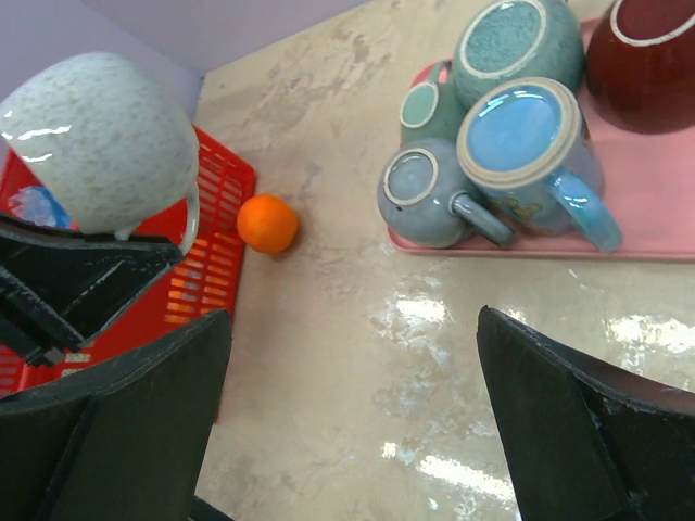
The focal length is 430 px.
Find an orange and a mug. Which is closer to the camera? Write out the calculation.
Orange: pixel (266, 221), depth ≈ 51.5 cm
Mug: pixel (525, 149), depth ≈ 28.0 cm
Depths: 28.0 < 51.5
Closer to the camera: mug
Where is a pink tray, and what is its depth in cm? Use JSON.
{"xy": [649, 168], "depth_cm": 33.4}
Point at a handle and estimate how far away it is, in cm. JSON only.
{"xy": [584, 206], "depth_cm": 26.9}
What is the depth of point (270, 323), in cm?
55.8
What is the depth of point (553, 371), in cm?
9.1
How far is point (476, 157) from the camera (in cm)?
29.9
